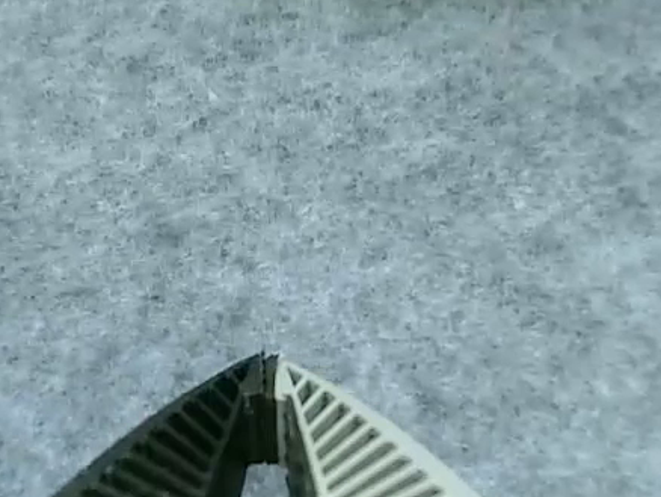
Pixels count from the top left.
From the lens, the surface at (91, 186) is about 13.0 centimeters away.
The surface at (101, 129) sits 13.1 centimeters from the camera.
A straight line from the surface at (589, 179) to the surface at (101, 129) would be 9.2 centimeters long.
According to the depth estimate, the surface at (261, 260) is 12.9 centimeters from the camera.
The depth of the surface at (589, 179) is 13.0 centimeters.
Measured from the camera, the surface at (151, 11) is 13.2 centimeters away.
